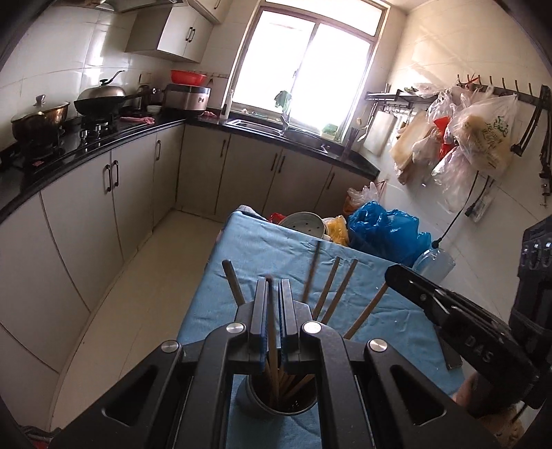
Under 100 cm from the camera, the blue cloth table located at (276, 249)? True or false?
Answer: true
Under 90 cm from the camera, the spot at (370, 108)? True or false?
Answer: false
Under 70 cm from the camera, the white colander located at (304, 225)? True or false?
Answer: false
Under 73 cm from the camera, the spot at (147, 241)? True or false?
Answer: false
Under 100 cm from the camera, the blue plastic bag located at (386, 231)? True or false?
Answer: true
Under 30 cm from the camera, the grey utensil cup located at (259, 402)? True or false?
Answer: true
